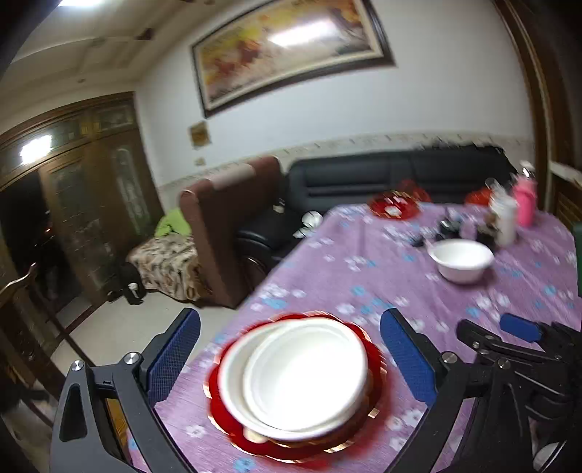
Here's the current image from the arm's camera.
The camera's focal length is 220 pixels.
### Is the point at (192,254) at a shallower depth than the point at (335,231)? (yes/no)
no

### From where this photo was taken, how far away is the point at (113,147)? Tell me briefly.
Roughly 205.5 centimetres from the viewpoint.

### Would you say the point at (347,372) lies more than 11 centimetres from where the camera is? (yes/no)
yes

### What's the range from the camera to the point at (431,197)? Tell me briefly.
Around 124.7 centimetres.

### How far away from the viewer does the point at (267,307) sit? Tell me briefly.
Maybe 38.4 centimetres.

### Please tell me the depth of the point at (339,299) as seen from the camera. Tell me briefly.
I'd say 37.3 centimetres.

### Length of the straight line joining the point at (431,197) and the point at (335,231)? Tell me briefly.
It comes to 106.4 centimetres.

